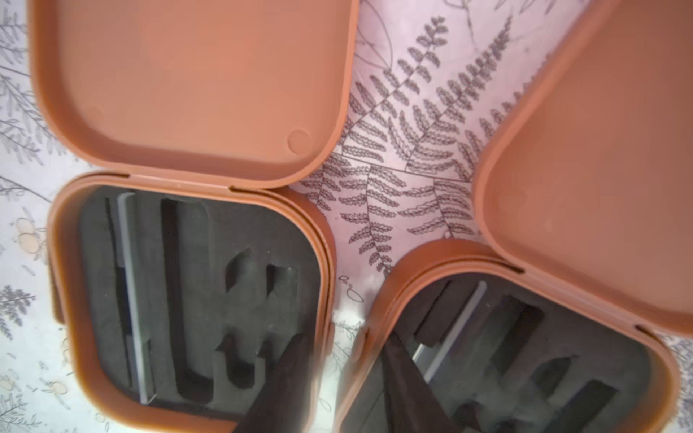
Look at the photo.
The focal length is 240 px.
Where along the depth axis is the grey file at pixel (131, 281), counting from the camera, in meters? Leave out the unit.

0.095

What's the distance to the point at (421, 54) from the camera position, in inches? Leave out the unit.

3.0

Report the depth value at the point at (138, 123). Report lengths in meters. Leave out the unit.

0.080

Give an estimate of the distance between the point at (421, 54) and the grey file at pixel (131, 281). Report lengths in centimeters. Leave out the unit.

13.0

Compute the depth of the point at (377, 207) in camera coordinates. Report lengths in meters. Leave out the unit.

0.096

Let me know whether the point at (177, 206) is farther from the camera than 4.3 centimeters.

Yes.

